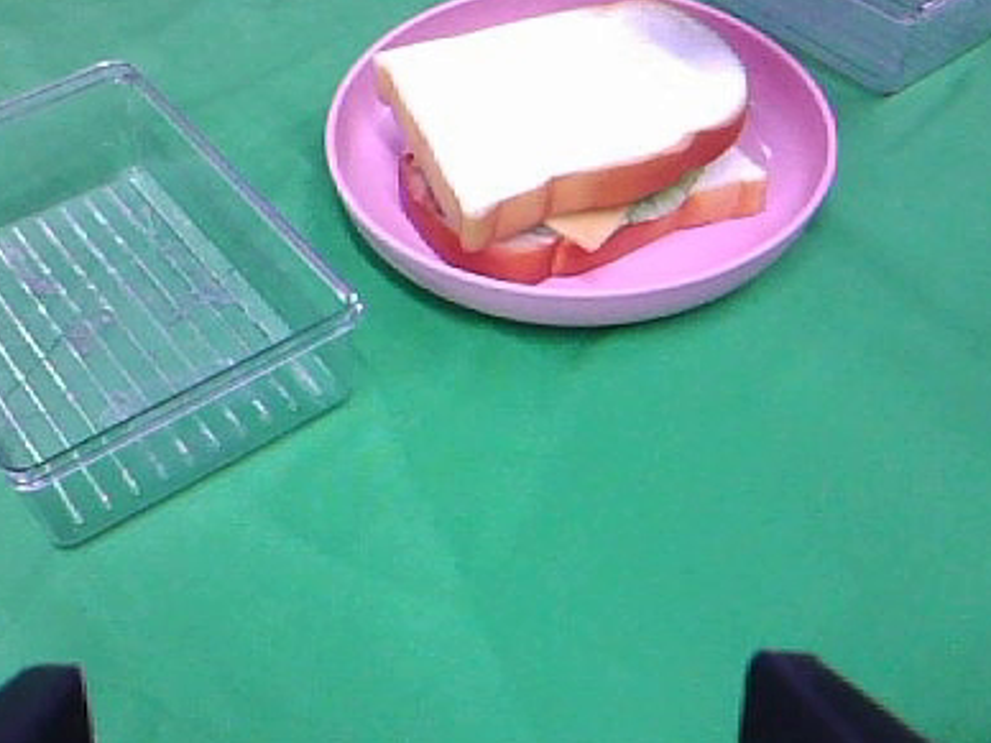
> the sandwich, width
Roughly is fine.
14 cm
